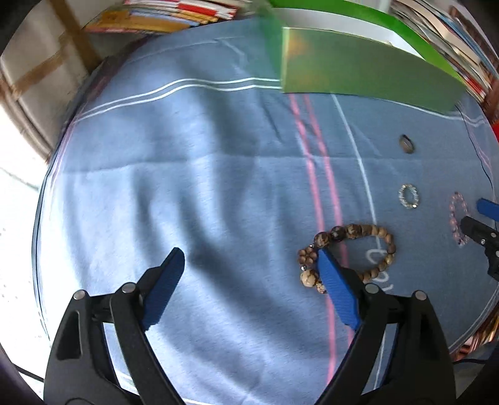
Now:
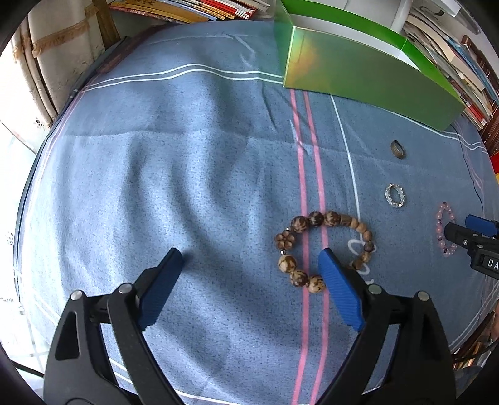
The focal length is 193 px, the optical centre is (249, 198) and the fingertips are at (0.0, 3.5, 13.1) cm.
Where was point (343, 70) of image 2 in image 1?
[344, 67]
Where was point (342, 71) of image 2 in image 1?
[342, 69]
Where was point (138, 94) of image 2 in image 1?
[131, 120]
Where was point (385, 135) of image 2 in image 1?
[392, 129]
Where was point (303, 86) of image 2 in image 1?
[302, 88]
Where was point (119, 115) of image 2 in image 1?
[115, 146]
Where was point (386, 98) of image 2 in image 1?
[388, 89]
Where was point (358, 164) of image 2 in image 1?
[370, 168]
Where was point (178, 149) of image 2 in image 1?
[184, 179]
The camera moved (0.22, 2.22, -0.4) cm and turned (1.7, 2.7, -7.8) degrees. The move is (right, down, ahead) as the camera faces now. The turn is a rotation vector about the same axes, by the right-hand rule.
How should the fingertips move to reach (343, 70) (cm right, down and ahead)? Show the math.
Same point in image 1: (344, 67)
Lens distortion: too large to triangulate
Depth by eye ~ 14.0 cm
Right of the camera ~ 9.2 cm
Down from the camera ~ -12.4 cm
Offset = (right, down, depth) - fingertips = (9.2, -12.4, 14.0) - (0.0, 3.5, 13.1) = (9.2, -15.9, 0.9) cm
Between the fingers? no
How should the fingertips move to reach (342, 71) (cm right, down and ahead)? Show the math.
Same point in image 1: (342, 69)
Lens distortion: too large to triangulate
Depth by eye ~ 14.2 cm
Right of the camera ~ 9.1 cm
Down from the camera ~ -12.4 cm
Offset = (right, down, depth) - fingertips = (9.1, -12.4, 14.2) - (0.0, 3.5, 13.1) = (9.1, -15.9, 1.1) cm
Between the fingers? no
